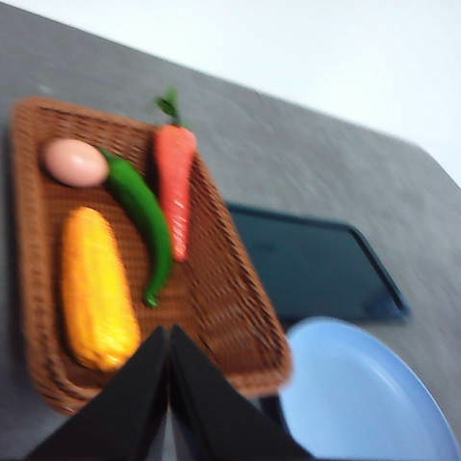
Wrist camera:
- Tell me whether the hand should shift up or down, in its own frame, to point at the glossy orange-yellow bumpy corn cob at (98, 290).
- Go down.
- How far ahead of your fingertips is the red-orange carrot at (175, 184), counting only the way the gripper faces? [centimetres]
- Approximately 31.7 centimetres.
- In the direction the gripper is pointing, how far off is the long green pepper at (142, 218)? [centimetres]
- The long green pepper at (142, 218): 28.9 centimetres.
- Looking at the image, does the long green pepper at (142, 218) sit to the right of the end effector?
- Nope
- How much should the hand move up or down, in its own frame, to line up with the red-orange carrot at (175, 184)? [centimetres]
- The TCP, moving up or down in the gripper's own frame to center on the red-orange carrot at (175, 184), needs to go 3.6 centimetres down.
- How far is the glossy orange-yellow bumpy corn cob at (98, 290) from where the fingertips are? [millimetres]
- It's 189 millimetres.
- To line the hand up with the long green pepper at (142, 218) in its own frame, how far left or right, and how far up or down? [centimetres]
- It's 2.6 centimetres left and 6.3 centimetres down in the gripper's frame.
